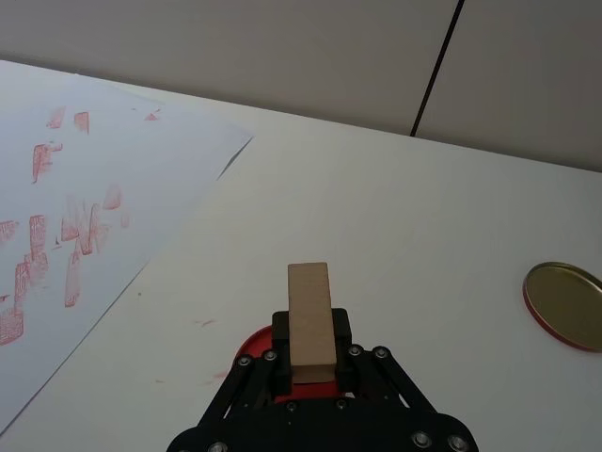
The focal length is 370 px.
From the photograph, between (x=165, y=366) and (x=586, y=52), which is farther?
(x=586, y=52)

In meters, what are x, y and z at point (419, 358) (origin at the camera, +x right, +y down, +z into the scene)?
(0.070, 0.078, 0.218)

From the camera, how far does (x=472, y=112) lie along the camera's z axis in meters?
0.317

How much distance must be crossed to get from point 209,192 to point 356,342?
0.155m

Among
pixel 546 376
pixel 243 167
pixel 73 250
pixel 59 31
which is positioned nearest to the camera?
pixel 546 376

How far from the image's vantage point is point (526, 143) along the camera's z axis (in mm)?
327

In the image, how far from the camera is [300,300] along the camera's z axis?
16.1 centimetres

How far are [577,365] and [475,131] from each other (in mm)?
201

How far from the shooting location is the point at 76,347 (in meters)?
0.209

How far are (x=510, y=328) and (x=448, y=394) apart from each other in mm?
65

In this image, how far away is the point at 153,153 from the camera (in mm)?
307

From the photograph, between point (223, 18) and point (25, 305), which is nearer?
point (25, 305)

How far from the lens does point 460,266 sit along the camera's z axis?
0.855ft

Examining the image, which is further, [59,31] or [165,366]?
[59,31]

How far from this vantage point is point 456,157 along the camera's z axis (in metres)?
0.327

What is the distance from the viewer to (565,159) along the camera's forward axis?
1.083 ft

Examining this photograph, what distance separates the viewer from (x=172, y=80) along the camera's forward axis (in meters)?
0.363

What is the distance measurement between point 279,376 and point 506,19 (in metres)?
0.282

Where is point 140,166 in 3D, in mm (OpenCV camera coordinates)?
(-129, -48, 298)

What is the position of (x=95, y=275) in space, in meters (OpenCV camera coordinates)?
(-0.133, 0.032, 0.238)

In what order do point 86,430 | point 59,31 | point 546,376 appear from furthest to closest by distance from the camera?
point 59,31
point 546,376
point 86,430

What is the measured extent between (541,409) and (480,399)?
3.4 centimetres

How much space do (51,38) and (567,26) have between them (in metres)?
0.441
